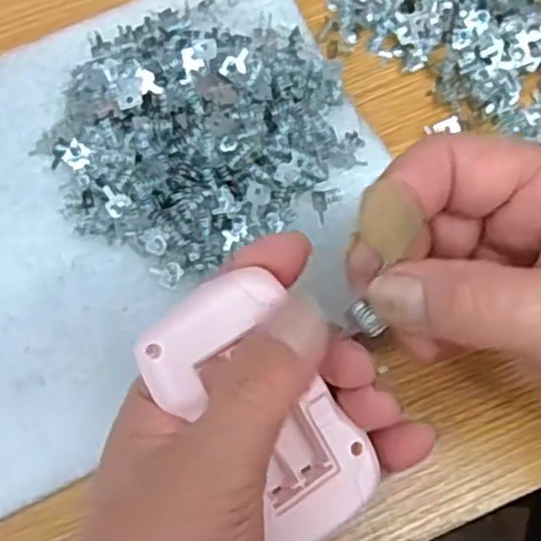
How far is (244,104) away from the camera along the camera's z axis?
11.78 inches

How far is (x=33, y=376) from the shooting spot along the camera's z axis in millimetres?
289

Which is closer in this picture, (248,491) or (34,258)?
(248,491)

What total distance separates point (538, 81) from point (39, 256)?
0.242 m

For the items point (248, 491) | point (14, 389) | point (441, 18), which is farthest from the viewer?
point (441, 18)

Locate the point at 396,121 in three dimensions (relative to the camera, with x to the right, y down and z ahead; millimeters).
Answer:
(57, -69, 342)

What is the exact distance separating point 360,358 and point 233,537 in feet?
0.218

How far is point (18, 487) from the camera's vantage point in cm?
27.5

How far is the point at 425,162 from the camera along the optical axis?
8.53 inches

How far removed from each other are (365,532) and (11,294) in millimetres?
169

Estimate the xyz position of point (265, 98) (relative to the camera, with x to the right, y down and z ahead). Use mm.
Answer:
(-3, -72, 306)

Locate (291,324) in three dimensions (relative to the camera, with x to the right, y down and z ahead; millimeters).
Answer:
(6, 15, 213)

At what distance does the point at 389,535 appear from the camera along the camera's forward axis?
0.950 ft

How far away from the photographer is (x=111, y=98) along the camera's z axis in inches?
11.80

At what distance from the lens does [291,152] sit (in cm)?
30.6

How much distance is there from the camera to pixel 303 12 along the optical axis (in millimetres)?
354

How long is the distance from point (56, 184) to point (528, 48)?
0.735 feet

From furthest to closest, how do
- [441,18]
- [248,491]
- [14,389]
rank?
[441,18] → [14,389] → [248,491]

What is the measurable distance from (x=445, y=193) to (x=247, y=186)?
0.102 meters

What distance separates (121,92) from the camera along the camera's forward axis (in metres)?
0.301

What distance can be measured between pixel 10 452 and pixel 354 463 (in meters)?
0.133

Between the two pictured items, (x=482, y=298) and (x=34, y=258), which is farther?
(x=34, y=258)
